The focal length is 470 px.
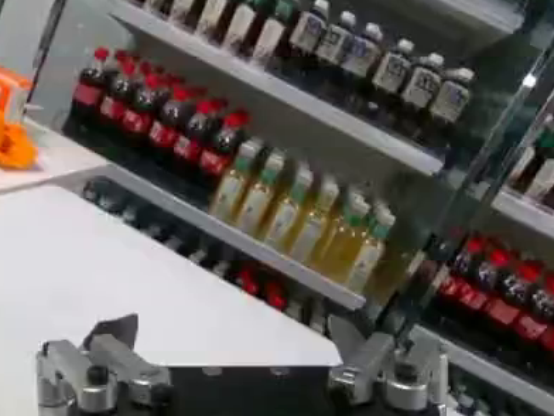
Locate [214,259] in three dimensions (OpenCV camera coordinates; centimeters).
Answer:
(-17.8, 14.4, 129.3)

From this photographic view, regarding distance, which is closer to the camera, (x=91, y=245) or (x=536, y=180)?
(x=91, y=245)

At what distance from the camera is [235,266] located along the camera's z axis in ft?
4.157

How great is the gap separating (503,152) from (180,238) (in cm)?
80.6

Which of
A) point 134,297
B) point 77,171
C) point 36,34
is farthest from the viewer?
point 36,34

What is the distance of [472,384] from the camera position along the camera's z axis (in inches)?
53.79

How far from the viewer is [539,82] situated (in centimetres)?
97.8

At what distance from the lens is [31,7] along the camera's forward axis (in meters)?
1.660

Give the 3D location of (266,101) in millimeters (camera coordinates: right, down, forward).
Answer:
(-35, -309, 1364)

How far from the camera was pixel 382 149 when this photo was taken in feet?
3.644

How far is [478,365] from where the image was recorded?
1.149 m

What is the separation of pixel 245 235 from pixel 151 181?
262 mm

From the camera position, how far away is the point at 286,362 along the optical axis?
0.515m

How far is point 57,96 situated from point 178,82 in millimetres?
427

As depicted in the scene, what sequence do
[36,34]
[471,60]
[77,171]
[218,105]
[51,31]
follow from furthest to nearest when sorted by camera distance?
[36,34] → [471,60] → [218,105] → [51,31] → [77,171]

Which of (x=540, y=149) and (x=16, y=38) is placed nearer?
(x=540, y=149)

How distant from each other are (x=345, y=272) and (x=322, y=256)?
0.065 metres

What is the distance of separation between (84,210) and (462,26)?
1.016m

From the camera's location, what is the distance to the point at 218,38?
1.127 meters

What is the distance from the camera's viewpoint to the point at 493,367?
1150 mm

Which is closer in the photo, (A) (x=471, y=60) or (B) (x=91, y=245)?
(B) (x=91, y=245)

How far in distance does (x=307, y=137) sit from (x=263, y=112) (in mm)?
147

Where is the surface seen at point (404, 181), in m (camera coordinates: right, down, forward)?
(0.337, -0.070, 1.317)
